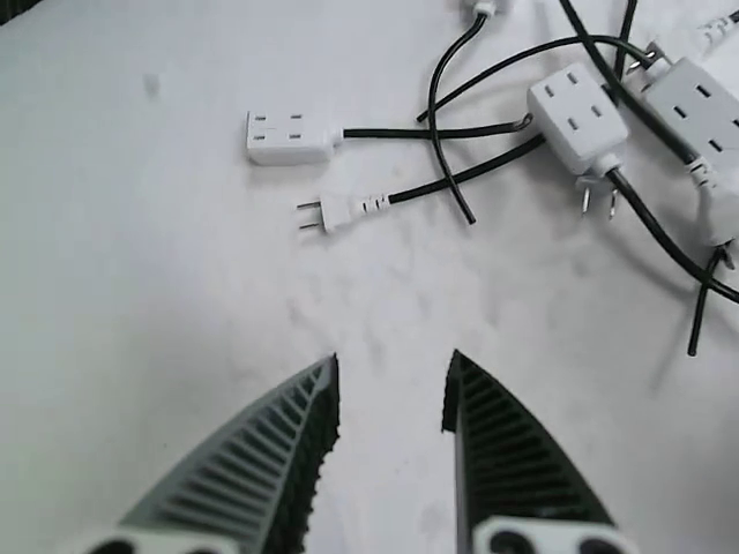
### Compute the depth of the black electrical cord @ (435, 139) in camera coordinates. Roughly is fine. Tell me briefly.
Estimated at 29 cm.

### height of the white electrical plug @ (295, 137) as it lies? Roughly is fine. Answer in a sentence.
Its top is 2 cm up.

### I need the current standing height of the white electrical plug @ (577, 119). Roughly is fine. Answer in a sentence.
Its top is 3 cm up.

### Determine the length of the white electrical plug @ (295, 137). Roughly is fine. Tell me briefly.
Roughly 5 cm.

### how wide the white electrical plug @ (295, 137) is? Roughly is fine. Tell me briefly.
Around 3 cm across.

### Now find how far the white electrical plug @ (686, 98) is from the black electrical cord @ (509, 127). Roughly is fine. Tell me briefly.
Roughly 8 cm.

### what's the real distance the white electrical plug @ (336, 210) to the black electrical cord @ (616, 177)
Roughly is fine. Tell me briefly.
Around 14 cm, point to point.

